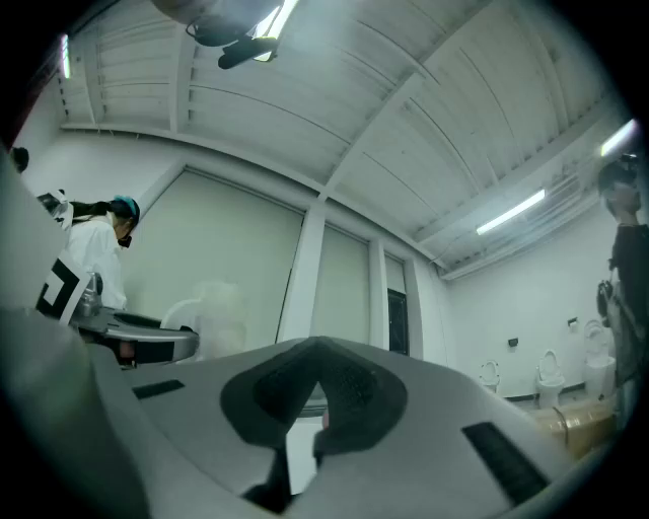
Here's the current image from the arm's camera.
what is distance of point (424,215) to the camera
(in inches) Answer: Depth: 77.1 inches.
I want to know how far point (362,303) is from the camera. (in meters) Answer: It's about 1.693 meters away.
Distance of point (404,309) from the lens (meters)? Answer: Looks like 2.163 meters.
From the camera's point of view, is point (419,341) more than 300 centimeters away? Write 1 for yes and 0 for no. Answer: 0
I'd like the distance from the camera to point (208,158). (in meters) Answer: Around 1.174 meters.
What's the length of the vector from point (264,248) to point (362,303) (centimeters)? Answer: Estimated: 121.5 centimeters.
